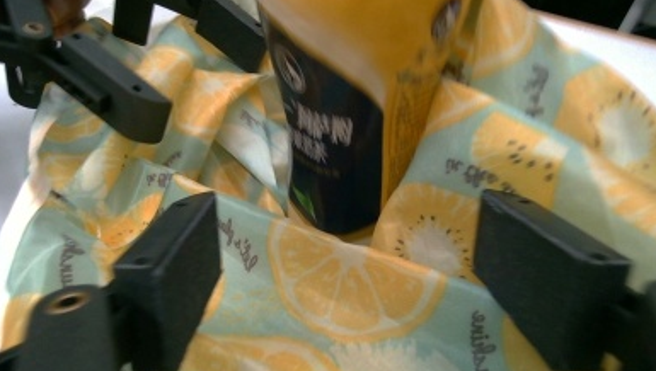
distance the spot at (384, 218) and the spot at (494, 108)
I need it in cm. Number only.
4.9
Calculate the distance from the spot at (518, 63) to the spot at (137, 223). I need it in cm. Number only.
14.7
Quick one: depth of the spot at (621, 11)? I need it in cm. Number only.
156.7
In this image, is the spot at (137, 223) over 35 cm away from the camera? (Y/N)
N.
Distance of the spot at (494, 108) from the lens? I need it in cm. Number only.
10.8
